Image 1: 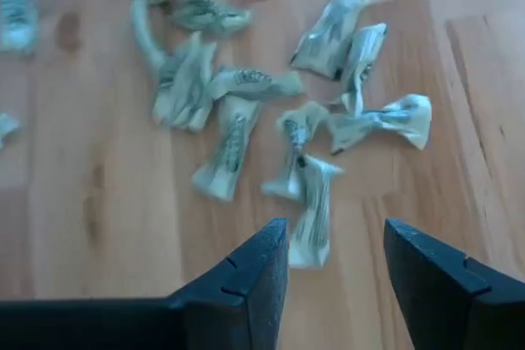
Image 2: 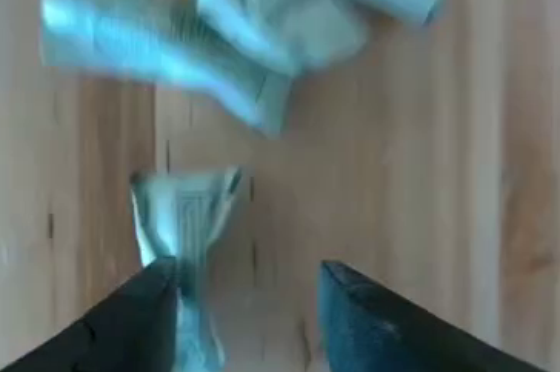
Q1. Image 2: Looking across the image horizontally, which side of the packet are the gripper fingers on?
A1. Right

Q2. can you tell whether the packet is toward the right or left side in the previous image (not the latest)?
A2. Right

